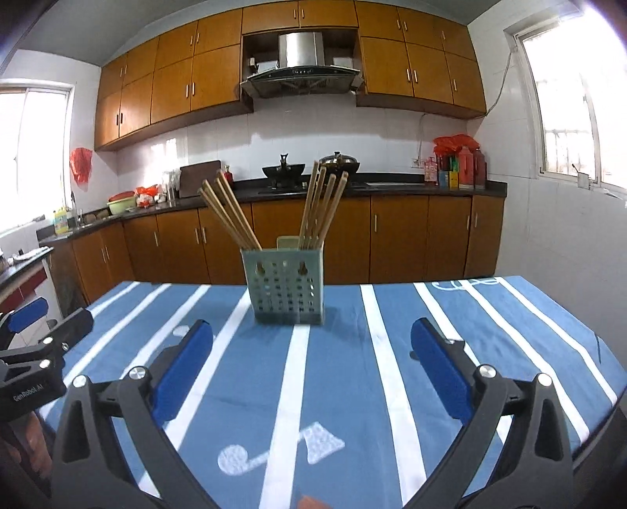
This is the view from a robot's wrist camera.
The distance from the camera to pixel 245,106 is 159 cm.
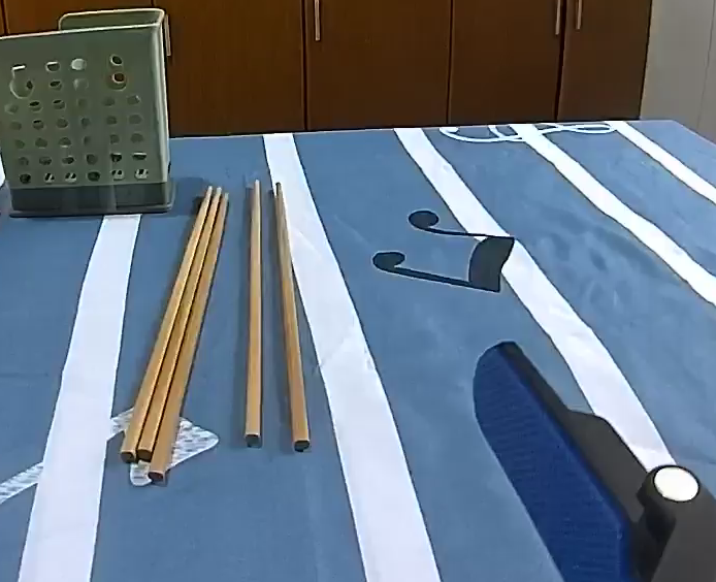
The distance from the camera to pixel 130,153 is 43 cm.
